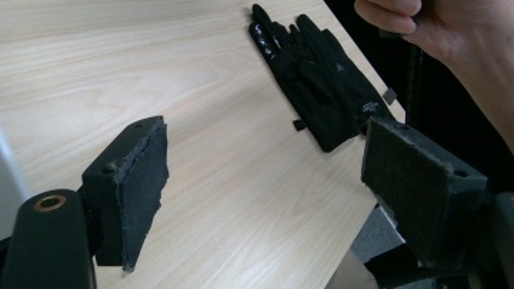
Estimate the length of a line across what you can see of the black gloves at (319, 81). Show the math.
Physical size ≈ 18.8 cm
Edges: (275, 22), (359, 134)
Size in pixels = √((359 − 275)² + (134 − 22)²) = 140 px
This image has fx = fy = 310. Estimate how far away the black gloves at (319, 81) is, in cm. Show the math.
Depth = focal length × physical size ÷ size in pixels = 310 × 18.8 ÷ 140 = 41.6 cm
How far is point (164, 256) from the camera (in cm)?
22.6
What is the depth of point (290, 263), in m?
0.280
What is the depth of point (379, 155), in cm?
9.2
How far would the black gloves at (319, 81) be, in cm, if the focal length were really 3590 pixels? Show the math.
Depth = focal length × physical size ÷ size in pixels = 3590 × 18.8 ÷ 140 = 482.1 cm
